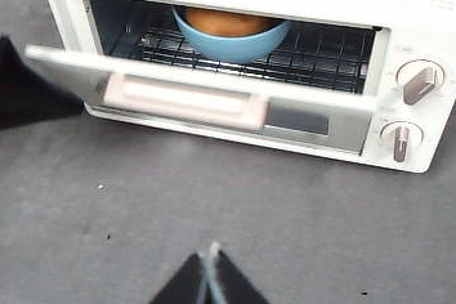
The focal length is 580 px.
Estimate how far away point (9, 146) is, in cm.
64.1
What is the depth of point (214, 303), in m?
0.106
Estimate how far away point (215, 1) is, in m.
0.470
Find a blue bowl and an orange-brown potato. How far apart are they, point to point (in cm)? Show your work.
Blue bowl: pixel (237, 49), depth: about 52.6 cm
Orange-brown potato: pixel (211, 21), depth: about 51.5 cm
Gap in the image plane: about 3.3 cm
Depth gap = 52.6 - 51.5 = 1.1 cm
Straight-line distance = sqrt(gap in the image plane^2 + depth gap^2) = sqrt(3.3^2 + 1.1^2) = 3.5 cm
